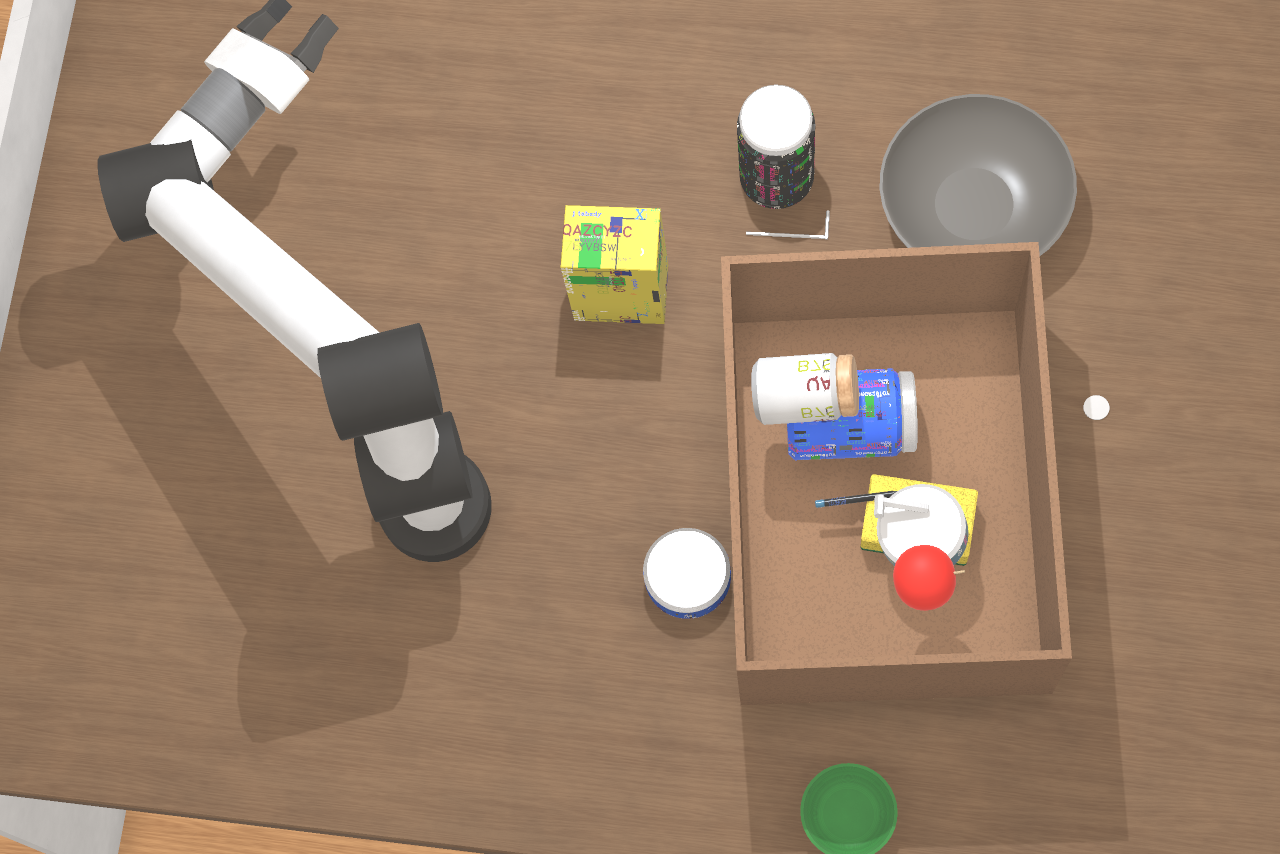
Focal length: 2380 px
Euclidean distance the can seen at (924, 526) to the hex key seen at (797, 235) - 36 cm
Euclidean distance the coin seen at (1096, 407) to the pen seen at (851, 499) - 27 cm
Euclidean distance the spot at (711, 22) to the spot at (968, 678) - 77 cm
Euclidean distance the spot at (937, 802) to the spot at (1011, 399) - 41 cm
